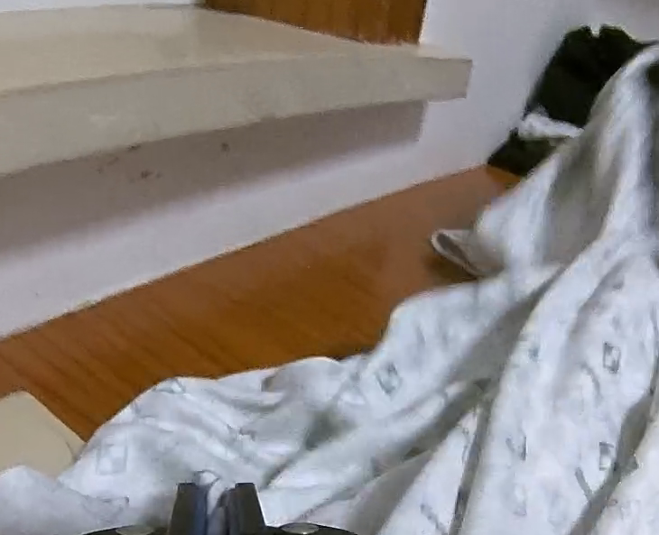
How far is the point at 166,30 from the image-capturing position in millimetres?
283

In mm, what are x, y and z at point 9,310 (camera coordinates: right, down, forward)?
(-123, 15, 239)

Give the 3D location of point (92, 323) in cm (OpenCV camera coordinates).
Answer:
(-9.7, 2.2, 26.5)

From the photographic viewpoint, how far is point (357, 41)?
356 mm

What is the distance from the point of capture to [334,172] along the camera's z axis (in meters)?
0.410

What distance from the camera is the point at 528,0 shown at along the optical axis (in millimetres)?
584

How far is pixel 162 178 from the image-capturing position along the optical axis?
0.286 m

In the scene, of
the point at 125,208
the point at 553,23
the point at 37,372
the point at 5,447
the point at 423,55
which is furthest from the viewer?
the point at 553,23

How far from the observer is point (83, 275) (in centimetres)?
26.7

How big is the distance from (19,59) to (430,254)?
0.903 feet

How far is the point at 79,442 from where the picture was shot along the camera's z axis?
203 mm

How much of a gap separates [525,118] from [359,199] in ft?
1.020

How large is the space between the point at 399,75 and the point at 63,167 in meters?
0.189

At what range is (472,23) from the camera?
0.497 m

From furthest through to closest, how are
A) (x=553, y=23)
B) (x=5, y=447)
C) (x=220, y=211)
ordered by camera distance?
(x=553, y=23) → (x=220, y=211) → (x=5, y=447)

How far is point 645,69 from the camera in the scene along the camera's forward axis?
34.5cm

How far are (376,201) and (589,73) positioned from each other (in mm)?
350

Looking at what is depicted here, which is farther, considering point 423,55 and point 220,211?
point 423,55

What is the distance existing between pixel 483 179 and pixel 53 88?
0.468 meters

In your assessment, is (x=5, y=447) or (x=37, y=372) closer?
(x=5, y=447)

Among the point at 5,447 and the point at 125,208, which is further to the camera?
the point at 125,208

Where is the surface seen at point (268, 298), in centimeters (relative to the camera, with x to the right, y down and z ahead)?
(-2.9, 1.4, 31.5)

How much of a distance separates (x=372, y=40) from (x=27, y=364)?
252mm
